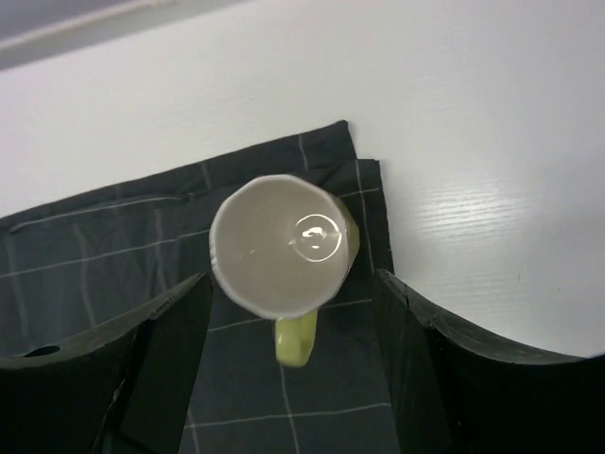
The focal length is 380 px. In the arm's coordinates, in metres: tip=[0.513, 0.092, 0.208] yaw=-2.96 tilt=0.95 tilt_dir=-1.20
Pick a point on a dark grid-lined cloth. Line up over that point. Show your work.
Dark grid-lined cloth: pixel (85, 257)
Spot straight below the gripper: (349, 263)
Error right in the picture ≈ -0.261 m
Error up in the picture ≈ 0.005 m
Picture right, in the arm's axes = (cos(yaw), sin(yaw)) = (cos(-2.96), sin(-2.96)) = (-0.984, -0.181)
Picture up, in the arm's axes = (-sin(yaw), cos(yaw)) = (0.181, -0.984)
Move = error right · picture right + error up · picture up = -0.261 · (-0.984, -0.181) + 0.005 · (0.181, -0.984) = (0.258, 0.042) m
Target = tip + move = (0.513, 0.092) + (0.258, 0.042) = (0.771, 0.134) m
Length of the move = √(0.258² + 0.042²) = 0.261 m
Already lined up (within 0.02 m)? 0.261 ≥ 0.02, so no
